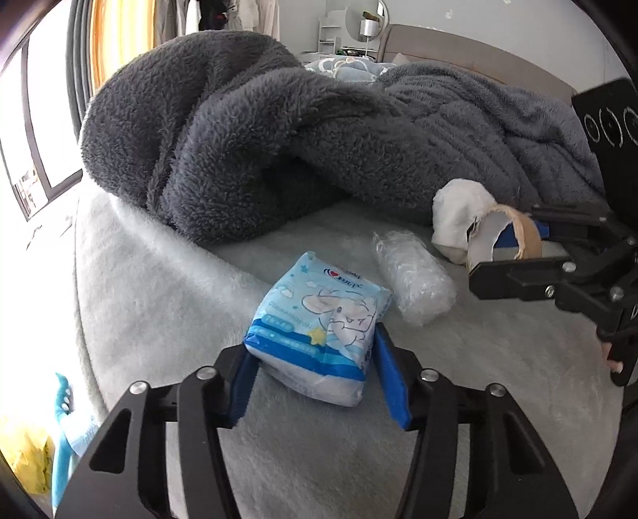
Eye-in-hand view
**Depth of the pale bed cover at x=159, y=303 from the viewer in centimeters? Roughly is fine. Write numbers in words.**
Thirteen centimetres

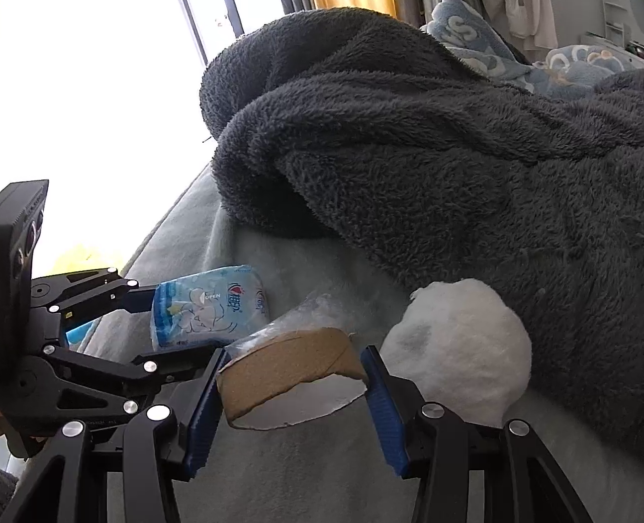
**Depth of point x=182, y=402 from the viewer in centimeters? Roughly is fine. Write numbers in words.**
Eight centimetres

